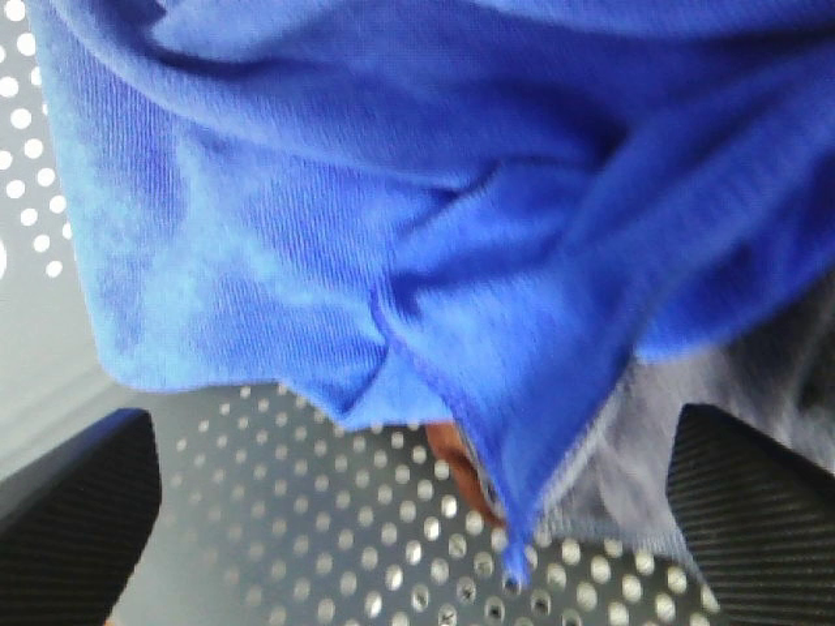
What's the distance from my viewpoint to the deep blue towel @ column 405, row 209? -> 7in.
